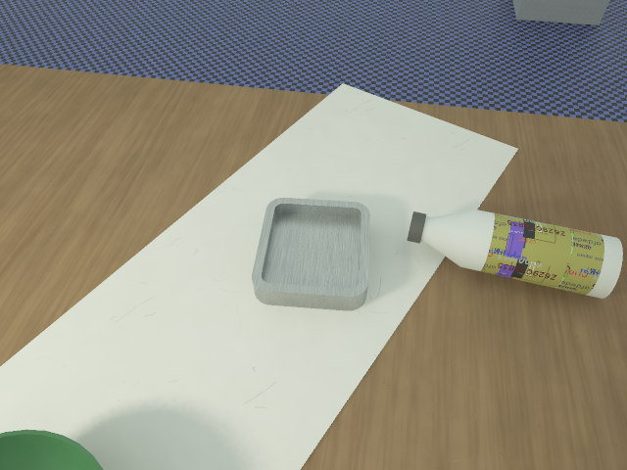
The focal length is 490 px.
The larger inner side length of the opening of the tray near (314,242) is 10.3 centimeters.
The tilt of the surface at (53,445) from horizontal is 69°.
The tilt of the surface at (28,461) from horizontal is 55°.
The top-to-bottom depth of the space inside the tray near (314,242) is 1.5 centimeters.
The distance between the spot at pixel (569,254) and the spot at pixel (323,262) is 22.2 centimeters.
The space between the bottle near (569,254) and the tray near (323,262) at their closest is 3.7 centimeters.
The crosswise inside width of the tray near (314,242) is 9.0 centimeters.
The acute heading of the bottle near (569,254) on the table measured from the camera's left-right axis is 17°.
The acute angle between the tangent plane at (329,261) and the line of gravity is 90°.
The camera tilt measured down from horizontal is 49°.
